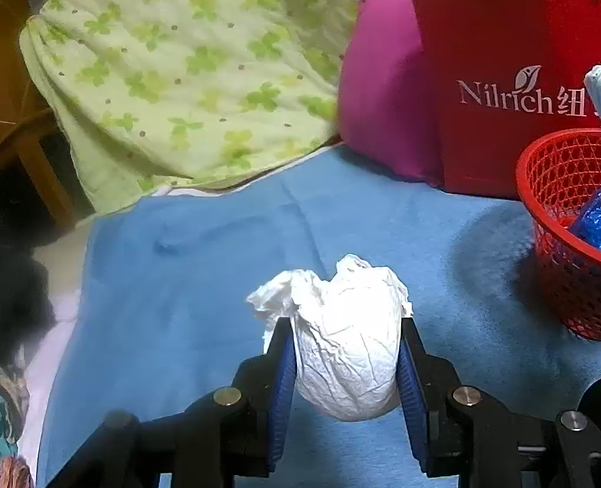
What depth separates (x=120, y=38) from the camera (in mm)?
897

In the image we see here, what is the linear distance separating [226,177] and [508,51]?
73.0 cm

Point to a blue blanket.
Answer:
(200, 256)

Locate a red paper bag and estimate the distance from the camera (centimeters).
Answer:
(520, 67), 31.1 centimeters

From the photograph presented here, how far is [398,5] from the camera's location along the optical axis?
0.554m

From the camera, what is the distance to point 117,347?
0.526 m

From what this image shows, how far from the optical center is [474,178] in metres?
0.478

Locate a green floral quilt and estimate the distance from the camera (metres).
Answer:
(224, 7), 0.913 metres

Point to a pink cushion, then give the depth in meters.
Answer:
(384, 102), 0.562 meters

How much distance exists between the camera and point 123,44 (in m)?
0.905

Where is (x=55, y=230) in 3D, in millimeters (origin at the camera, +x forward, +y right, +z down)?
(981, -801, -38)

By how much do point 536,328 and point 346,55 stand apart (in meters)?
0.656

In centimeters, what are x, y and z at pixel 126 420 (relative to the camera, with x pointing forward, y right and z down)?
(6.9, -4.0, 4.0)

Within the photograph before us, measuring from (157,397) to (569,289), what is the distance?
472 millimetres

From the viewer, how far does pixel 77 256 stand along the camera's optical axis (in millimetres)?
811

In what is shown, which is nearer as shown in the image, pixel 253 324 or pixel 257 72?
pixel 253 324

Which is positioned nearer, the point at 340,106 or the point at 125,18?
the point at 340,106

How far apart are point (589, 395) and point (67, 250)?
109.3cm

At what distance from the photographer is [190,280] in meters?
0.606

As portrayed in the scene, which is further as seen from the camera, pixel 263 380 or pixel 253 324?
pixel 253 324

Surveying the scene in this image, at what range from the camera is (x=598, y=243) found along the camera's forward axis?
0.202m

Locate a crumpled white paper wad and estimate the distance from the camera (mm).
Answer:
(342, 338), 107 mm
